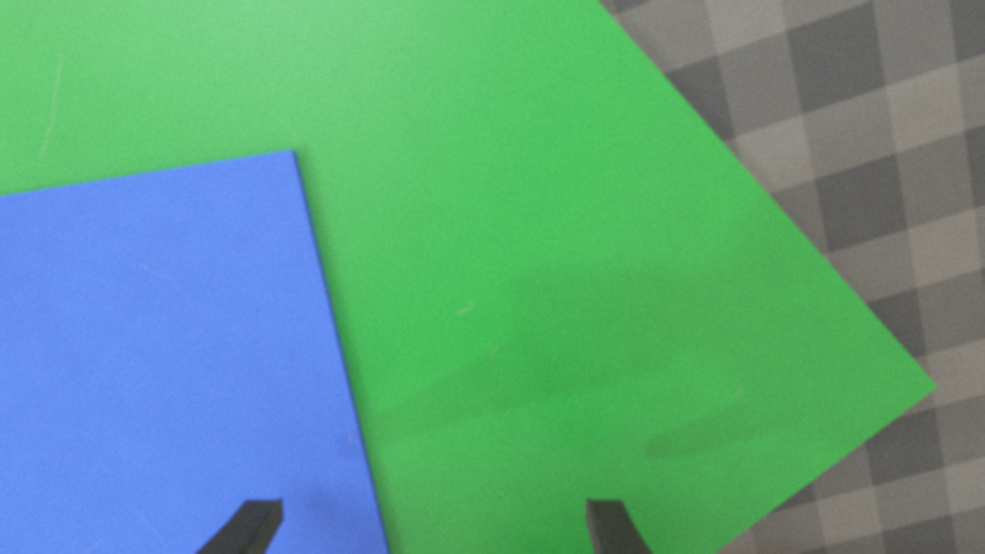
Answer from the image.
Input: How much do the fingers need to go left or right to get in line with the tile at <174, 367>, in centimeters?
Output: 5.6 centimeters to the left or so.
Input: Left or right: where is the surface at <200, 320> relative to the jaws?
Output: Left, judging by the image.
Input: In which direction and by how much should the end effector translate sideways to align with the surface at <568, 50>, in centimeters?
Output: Roughly 2.6 centimeters to the right.
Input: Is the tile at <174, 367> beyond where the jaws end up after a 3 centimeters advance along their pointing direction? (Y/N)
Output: N
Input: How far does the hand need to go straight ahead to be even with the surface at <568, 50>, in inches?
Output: 0.4 inches or so.
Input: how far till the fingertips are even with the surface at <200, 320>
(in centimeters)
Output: Looks like 1.1 centimeters.
